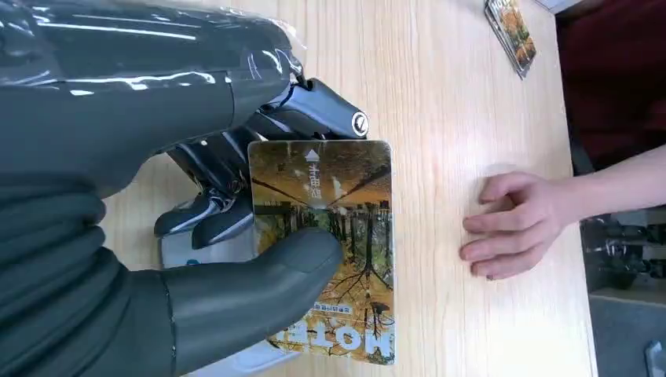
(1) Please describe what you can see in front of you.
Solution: My black robotic hand is gripping a card with a forest picture on it, while a person's hand rests on the pale wooden table and another patterned item lies near the table's far edge.
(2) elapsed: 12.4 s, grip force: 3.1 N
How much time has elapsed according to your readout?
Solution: The readout says 12.4 s have elapsed.
(3) Give the depth of the sensor located at 182,252 relative to the camera.
Solution: approx. 148 mm
(4) What depth would a depth sensor at the camera report for the spot at 502,192?
Solution: approx. 298 mm
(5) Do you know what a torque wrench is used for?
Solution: A torque wrench is used to tighten bolts or nuts to a specific torque.
(6) At what distance from the camera does the spot at 494,236 appear?
Solution: approx. 284 mm
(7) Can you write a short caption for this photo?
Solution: A black robotic hand holds a card printed with autumn trees above a light wooden table.
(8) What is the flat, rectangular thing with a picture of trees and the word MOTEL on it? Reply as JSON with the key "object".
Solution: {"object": "card"}
